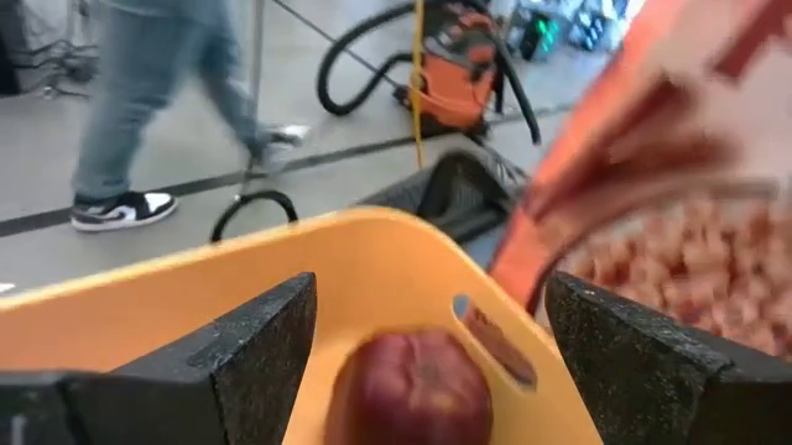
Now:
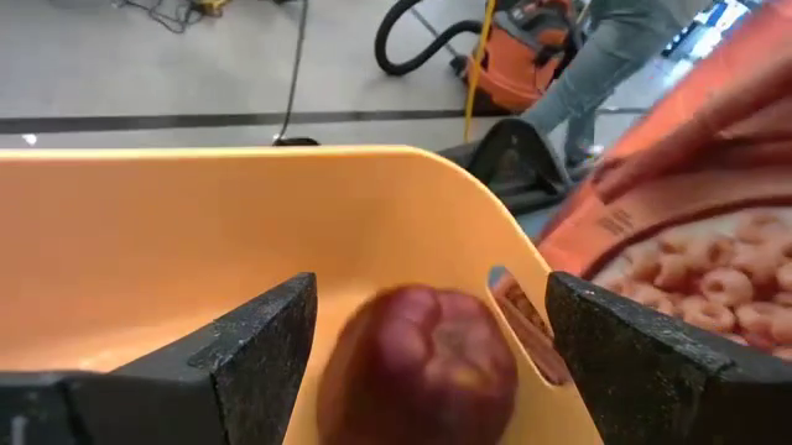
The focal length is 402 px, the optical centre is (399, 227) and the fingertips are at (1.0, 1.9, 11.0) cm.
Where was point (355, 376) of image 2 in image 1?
[352, 419]
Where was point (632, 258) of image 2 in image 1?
[572, 263]
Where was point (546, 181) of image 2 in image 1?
[493, 201]
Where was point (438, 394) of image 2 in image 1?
[421, 418]
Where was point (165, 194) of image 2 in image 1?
[159, 292]
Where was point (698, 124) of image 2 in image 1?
[587, 150]
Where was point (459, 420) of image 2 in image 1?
[443, 437]
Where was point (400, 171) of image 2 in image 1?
[366, 233]
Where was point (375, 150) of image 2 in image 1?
[340, 219]
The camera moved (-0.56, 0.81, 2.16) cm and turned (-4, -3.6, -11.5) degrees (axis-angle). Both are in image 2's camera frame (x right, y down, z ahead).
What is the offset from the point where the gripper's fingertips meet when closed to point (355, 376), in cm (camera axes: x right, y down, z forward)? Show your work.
Same point in image 1: (352, 419)
Lens distortion: small
With the camera's turn undone = (352, 419) rotated by (4, 3.6, 11.5) degrees = (345, 374)
Disparity in x = 345 - 355 = -10 px
Pixels from centre = 345 - 399 = -54 px
Depth = (focal length × move right - pixels from centre × move ahead) / disparity = (402 × (-0.56) - (-54) × 2.16) / (-10) = (-225.12 - (-116.64)) / (-10) = -108.48 / (-10) = 10.8 cm
Right of the camera = (x - centre x) × depth / focal length = (355 - 399) × 10.8 / 402 = -1.2 cm
Down from the camera = (y - centre y) × depth / focal length = (376 - 227) × 10.8 / 402 = 4.0 cm
Offset = (right, down, depth) - fingertips = (-1.2, 4.0, 10.8) - (1.0, 1.9, 11.0) = (-2.2, 2.1, -0.2) cm
If I closed now, would that point be between the fingertips? no
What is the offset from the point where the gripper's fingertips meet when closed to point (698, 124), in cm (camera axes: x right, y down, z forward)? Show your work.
Same point in image 1: (587, 150)
Lens distortion: small
With the camera's turn undone = (587, 150) rotated by (4, 3.6, 11.5) degrees = (637, 161)
Disparity in x = 637 - 698 = -61 px
Pixels from centre = 637 - 399 = 238 px
Depth = (focal length × move right - pixels from centre × move ahead) / disparity = (402 × (-0.56) - 238 × 2.16) / (-61) = (-225.12 - 514.08) / (-61) = -739.2 / (-61) = 12.1 cm
Right of the camera = (x - centre x) × depth / focal length = (698 - 399) × 12.1 / 402 = 9.0 cm
Down from the camera = (y - centre y) × depth / focal length = (124 - 227) × 12.1 / 402 = -3.1 cm
Offset = (right, down, depth) - fingertips = (9.0, -3.1, 12.1) - (1.0, 1.9, 11.0) = (8.0, -5.0, 1.1) cm
If I closed now, would that point be between the fingertips? no
